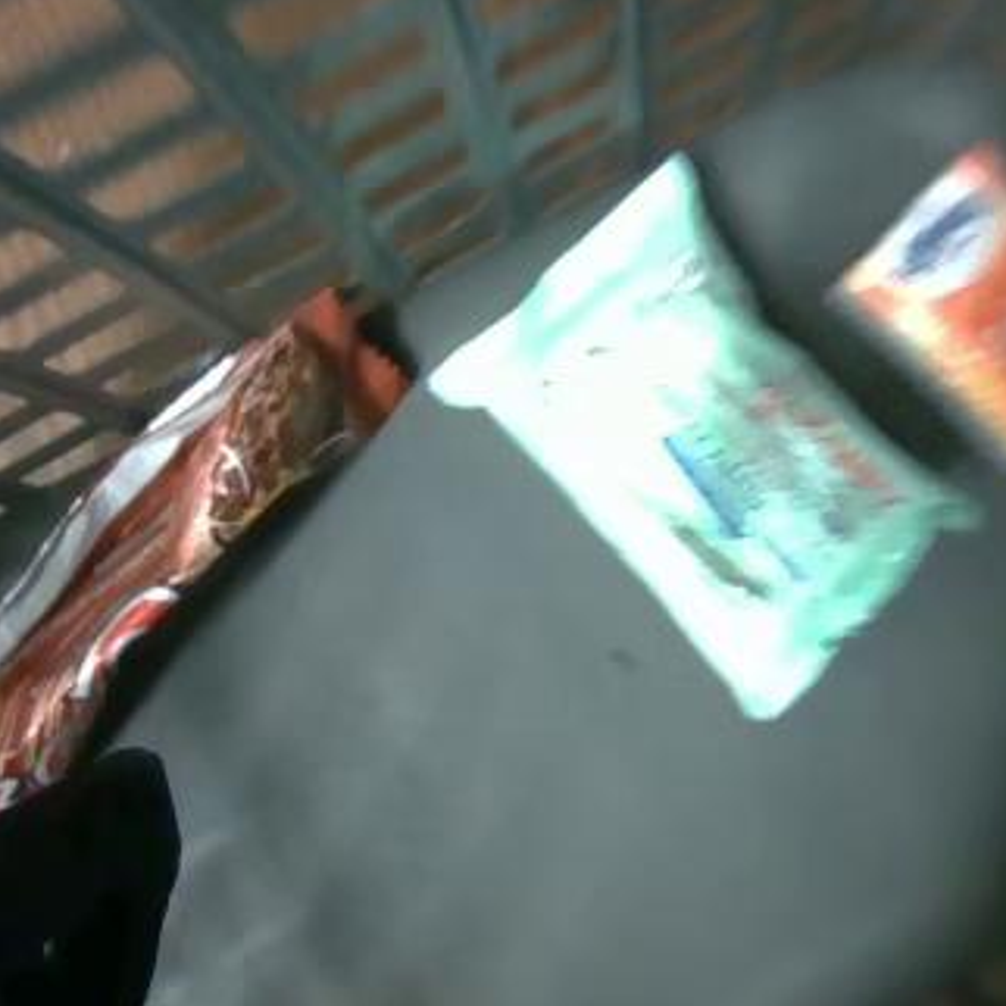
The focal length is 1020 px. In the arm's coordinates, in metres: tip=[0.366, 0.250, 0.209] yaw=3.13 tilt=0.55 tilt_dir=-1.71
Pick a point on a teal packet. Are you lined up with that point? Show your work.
Teal packet: at (763, 510)
Where the gripper would land: (592, 630)
Error right in the picture ≈ 0.042 m
Error up in the picture ≈ 0.032 m
Picture right, in the arm's axes = (cos(yaw), sin(yaw)) = (cos(3.13), sin(3.13)) = (-1.000, 0.012)
Picture up, in the arm's axes = (-sin(yaw), cos(yaw)) = (-0.012, -1.000)
Move = error right × picture right + error up × picture up = 0.042 × (-1.000, 0.012) + 0.032 × (-0.012, -1.000) = (-0.042, -0.031) m
New position = tip + move = (0.366, 0.250) + (-0.042, -0.031) = (0.324, 0.219) m
Distance to move = √((-0.042)² + (-0.031)²) = 0.052 m
Lined up (within 0.02 m)? 0.052 ≥ 0.02, so no
